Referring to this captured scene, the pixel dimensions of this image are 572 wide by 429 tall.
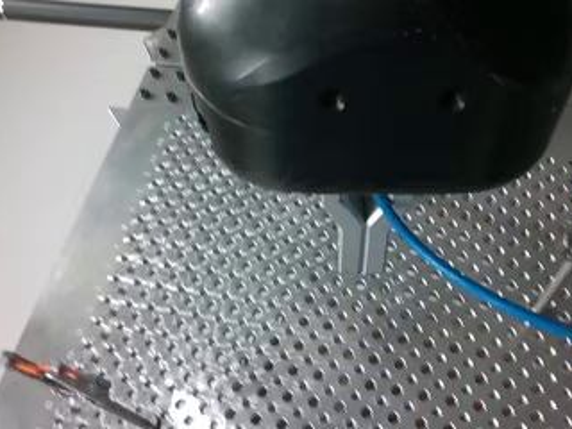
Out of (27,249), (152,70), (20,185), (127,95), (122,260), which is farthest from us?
(127,95)

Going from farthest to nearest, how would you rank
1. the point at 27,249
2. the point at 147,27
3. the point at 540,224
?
the point at 147,27 > the point at 27,249 > the point at 540,224

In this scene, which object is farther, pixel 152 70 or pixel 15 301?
pixel 152 70

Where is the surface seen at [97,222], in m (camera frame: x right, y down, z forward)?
(-0.175, 0.008, 0.518)

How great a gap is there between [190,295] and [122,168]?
6.33 inches

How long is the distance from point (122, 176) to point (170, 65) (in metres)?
0.149

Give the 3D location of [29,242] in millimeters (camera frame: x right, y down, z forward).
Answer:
(-243, 27, 535)

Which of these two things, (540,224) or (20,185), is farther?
(20,185)

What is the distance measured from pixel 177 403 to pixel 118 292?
0.113 meters

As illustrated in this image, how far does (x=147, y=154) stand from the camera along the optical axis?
55.3 cm

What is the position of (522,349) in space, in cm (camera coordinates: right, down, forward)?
(18.3, 10.4, 41.0)

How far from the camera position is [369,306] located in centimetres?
43.9

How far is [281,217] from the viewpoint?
1.621 ft

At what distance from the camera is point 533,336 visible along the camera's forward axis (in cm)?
41.0

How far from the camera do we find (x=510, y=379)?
1.302 ft

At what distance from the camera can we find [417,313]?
431mm

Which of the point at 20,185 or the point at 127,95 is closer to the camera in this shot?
the point at 20,185

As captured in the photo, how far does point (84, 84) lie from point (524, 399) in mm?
554

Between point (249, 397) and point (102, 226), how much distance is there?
216 mm

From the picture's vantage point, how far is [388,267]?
0.459 m

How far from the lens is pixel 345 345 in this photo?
425mm

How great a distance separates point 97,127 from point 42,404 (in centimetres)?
29.4

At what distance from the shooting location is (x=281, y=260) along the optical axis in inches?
18.63
